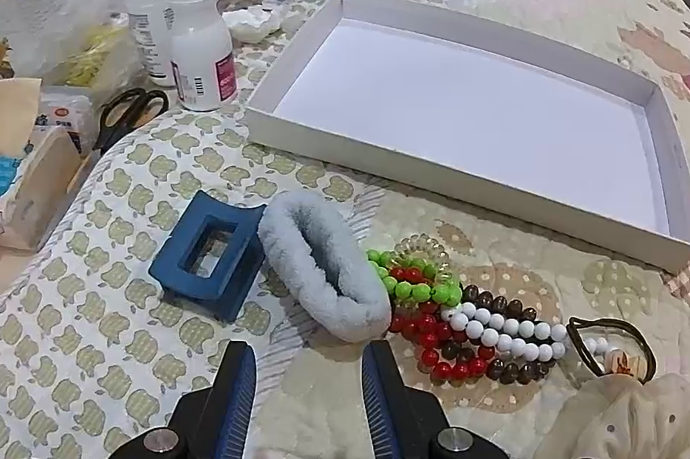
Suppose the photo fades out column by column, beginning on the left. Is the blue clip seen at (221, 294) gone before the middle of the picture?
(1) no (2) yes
(2)

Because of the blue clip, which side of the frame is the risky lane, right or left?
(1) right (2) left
(2)

